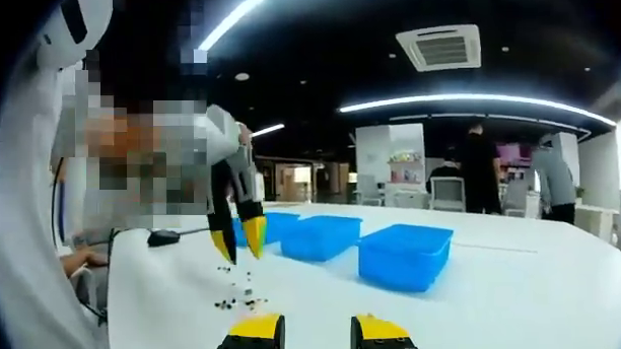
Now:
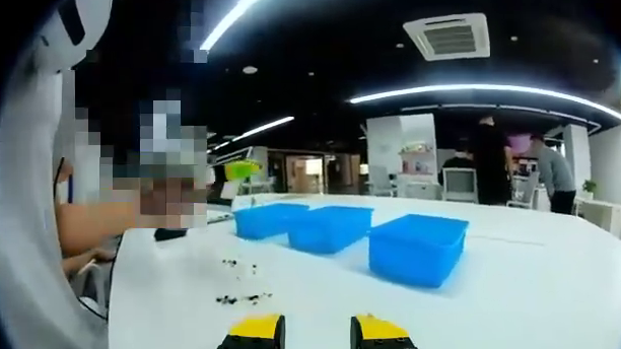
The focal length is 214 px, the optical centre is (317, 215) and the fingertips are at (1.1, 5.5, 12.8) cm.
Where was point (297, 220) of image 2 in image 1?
[289, 229]
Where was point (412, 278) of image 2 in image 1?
[401, 285]
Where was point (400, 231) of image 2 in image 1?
[388, 241]
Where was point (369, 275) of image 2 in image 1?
[359, 282]
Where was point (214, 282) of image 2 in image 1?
[210, 288]
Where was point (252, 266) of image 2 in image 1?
[247, 273]
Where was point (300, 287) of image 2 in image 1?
[295, 293]
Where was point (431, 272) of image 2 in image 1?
[419, 279]
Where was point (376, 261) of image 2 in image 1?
[366, 269]
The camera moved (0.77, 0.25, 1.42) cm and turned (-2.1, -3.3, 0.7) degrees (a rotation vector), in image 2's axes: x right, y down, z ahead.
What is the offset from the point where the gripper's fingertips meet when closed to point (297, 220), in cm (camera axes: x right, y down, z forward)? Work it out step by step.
Match in image 1: (289, 229)
Lens distortion: small
With the camera's turn undone = (289, 229) rotated by (2.1, 3.3, -0.7) degrees = (302, 221)
Shift in x = 302 − 297 = 5 px, too small to triangulate
Depth by eye ≈ 38.4 cm
Right of the camera = (x − centre x) × depth / focal length = (297 − 317) × 38.4 / 214 = -3.6 cm
Down from the camera = (y − centre y) × depth / focal length = (220 − 215) × 38.4 / 214 = 0.9 cm
From the fingertips = (right, down, depth) − fingertips = (-3.6, 0.9, 38.4) − (1.1, 5.5, 12.8) = (-4.7, -4.6, 25.6) cm
Between the fingers? no
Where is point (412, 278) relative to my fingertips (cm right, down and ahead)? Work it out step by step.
Match in image 1: (401, 285)
Lens distortion: small
With the camera's turn undone = (401, 285) rotated by (2.1, 3.3, -0.7) degrees = (415, 277)
Shift in x = 415 − 412 = 3 px, too small to triangulate
Depth by eye ≈ 23.6 cm
Right of the camera ≈ 11.7 cm
Down from the camera ≈ 7.7 cm
From the fingertips = (right, down, depth) − fingertips = (11.7, 7.7, 23.6) − (1.1, 5.5, 12.8) = (10.6, 2.2, 10.8) cm
Between the fingers? no
